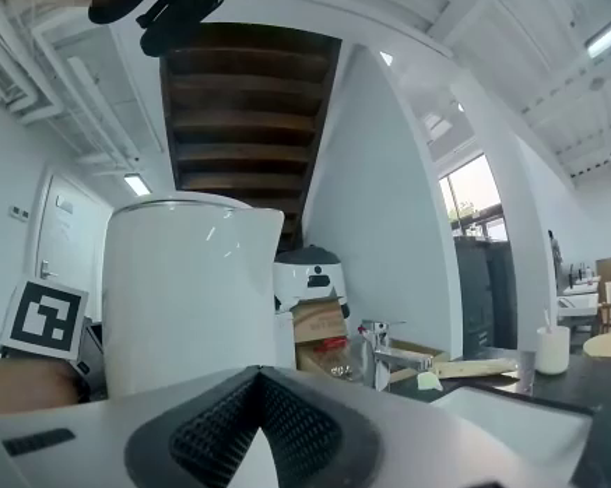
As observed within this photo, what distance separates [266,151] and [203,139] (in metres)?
0.560

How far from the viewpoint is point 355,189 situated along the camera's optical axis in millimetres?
1587

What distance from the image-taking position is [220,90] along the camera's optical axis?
133.3 centimetres

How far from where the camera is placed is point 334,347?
1.076 m

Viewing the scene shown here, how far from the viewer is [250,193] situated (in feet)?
6.962

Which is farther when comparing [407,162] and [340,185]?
[340,185]

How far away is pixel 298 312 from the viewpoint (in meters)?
1.127

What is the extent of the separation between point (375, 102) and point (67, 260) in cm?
317.4

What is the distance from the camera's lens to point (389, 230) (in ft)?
4.159

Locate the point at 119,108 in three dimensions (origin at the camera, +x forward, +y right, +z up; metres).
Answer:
(1.407, -1.721, 1.423)

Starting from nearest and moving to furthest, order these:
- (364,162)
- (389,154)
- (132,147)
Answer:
(389,154), (364,162), (132,147)

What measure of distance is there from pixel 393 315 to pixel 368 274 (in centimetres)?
33.8

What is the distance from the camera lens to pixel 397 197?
1.199 meters

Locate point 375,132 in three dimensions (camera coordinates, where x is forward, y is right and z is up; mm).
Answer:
(1331, 472, 729)

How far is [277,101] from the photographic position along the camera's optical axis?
155.4 centimetres

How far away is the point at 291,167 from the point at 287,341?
1594 millimetres

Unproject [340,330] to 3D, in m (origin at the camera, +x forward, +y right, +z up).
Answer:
(1.141, 0.209, -0.482)

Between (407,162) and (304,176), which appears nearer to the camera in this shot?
(407,162)

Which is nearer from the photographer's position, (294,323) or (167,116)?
(294,323)

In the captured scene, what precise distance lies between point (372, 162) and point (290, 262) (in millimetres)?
866

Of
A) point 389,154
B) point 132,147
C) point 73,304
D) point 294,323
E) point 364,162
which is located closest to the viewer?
point 73,304

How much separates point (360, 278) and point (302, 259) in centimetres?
44.9

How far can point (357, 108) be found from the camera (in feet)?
4.834
